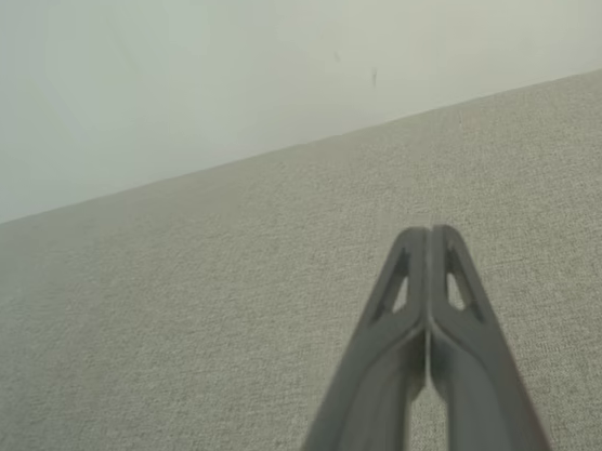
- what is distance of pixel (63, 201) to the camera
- 83.8 cm.
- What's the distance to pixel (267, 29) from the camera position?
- Estimated at 64.3 cm.
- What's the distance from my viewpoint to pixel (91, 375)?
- 31.0 cm from the camera.
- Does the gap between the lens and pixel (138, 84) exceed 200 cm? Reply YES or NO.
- NO
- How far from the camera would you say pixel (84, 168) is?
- That's 80.3 cm.
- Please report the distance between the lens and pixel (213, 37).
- Roughly 66.6 cm from the viewpoint.
